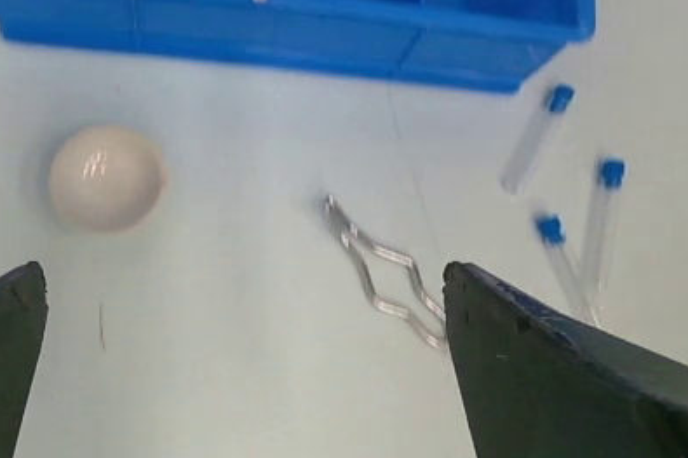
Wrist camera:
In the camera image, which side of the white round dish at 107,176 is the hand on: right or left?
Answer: Right.
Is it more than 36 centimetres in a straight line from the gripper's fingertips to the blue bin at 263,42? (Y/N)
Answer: N.
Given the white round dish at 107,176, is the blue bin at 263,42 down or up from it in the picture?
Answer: Up.
